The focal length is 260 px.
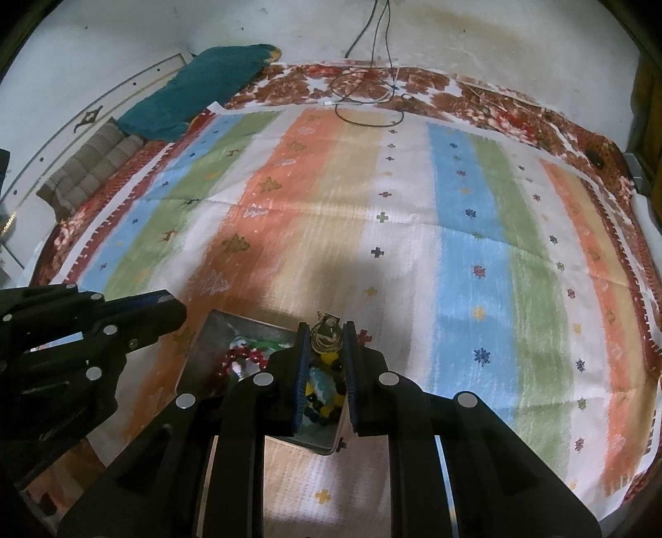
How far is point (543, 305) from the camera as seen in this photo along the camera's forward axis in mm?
262

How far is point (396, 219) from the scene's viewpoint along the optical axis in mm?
349

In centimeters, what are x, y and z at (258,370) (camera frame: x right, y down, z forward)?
(-7.2, 9.9, 23.5)

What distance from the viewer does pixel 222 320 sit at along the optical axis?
22.9cm

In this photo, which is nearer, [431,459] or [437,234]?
[431,459]

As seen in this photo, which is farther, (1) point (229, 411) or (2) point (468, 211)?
(2) point (468, 211)

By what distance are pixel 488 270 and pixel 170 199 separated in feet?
1.828

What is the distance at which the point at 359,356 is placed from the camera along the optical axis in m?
0.093

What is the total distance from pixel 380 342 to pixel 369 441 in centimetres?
10.5

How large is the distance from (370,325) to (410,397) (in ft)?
0.668

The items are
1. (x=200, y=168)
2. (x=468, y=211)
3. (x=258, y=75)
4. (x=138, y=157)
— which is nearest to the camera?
(x=468, y=211)

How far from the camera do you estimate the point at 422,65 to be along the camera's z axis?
65.5 cm

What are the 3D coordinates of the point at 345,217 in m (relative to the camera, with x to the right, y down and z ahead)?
(0.022, -0.077, 0.357)

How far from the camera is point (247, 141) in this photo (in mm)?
506

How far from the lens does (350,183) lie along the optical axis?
400mm

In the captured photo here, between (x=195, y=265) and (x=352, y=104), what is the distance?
584 millimetres

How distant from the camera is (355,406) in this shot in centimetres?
7.1

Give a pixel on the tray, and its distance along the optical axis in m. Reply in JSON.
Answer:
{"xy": [207, 343], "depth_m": 0.215}
